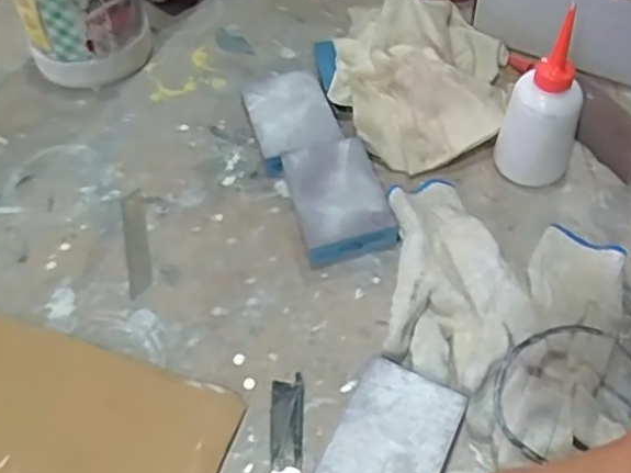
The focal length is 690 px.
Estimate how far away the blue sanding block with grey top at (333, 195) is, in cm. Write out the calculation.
Endpoints: (323, 143), (356, 256)
True size ≈ 9.6 cm
Size in the image = √((356 − 323)² + (256 − 143)²) = 118 px
Depth = focal length × true size ÷ size in the image = 690 × 9.6 ÷ 118 = 56.1 cm
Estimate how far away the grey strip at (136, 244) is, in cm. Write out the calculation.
Endpoints: (132, 192), (141, 292)
True size ≈ 7.9 cm
Size in the image = √((141 − 132)² + (292 − 192)²) = 100 px
Depth = focal length × true size ÷ size in the image = 690 × 7.9 ÷ 100 = 54.5 cm
